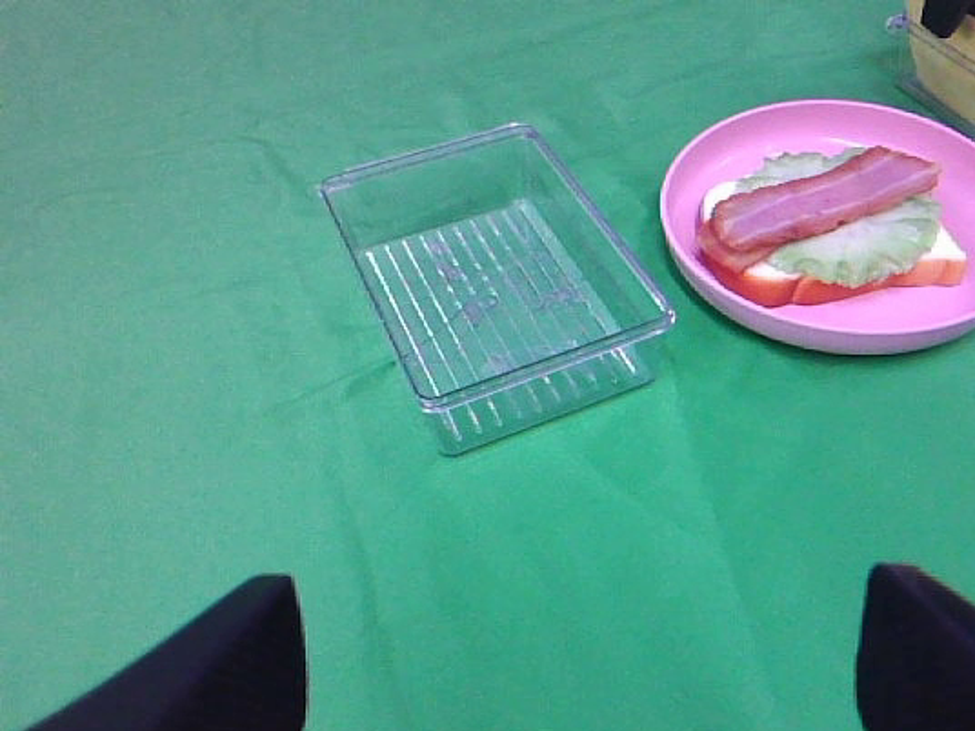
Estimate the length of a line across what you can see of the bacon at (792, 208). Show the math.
Physical span ≈ 13.9 cm
Endpoints: (703, 246), (916, 157)
Apparent span = √((916 - 703)² + (246 - 157)²) = 231 px
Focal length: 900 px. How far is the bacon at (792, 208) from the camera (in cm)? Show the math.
Depth = focal length × physical span / apparent span = 900 × 13.9 / 231 = 54.2 cm
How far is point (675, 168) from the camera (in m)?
0.54
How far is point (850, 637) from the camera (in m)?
0.38
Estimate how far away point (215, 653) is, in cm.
9.4
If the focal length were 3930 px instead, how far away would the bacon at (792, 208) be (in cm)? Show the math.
Depth = focal length × physical span / apparent span = 3930 × 13.9 / 231 = 236.5 cm
